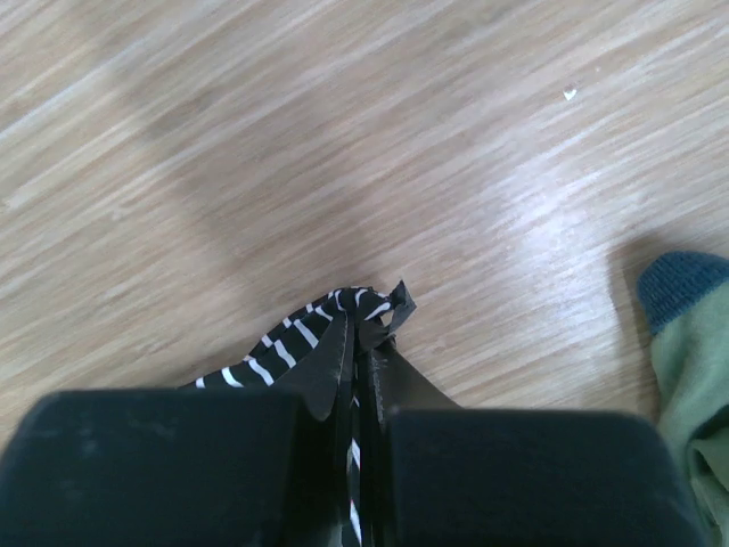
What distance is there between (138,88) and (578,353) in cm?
16.9

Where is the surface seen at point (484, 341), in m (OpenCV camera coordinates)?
(0.041, 0.023, 0.153)

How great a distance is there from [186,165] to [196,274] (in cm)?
3.7

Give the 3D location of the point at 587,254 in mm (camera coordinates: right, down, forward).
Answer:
(71, -6, 143)

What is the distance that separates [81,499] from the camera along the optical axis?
1.16 inches

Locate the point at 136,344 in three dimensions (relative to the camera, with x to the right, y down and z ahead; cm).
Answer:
(-8.5, 2.6, 16.3)

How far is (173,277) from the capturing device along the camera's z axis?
156 mm

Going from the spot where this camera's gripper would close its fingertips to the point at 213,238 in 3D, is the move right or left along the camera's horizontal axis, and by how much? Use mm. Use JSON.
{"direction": "left", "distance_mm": 49}

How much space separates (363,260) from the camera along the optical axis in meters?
0.15

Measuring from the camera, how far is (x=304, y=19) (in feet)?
0.44

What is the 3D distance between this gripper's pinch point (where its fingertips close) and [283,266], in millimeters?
33

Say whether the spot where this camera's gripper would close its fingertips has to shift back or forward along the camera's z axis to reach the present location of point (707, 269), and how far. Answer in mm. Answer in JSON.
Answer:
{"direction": "back", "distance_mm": 28}

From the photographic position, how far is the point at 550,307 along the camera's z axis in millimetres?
148

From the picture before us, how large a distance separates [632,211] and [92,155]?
6.95 inches

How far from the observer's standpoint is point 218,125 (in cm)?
14.2

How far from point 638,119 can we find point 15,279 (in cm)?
21.7

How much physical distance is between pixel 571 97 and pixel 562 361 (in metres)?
0.09

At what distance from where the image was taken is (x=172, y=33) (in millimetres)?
137

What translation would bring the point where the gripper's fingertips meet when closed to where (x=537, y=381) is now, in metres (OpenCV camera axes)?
(0.062, 0.020, 0.006)

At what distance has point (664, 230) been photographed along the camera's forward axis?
140mm

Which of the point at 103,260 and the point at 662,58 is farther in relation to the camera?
the point at 103,260

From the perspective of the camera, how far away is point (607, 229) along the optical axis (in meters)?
0.14

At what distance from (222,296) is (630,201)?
13.8cm
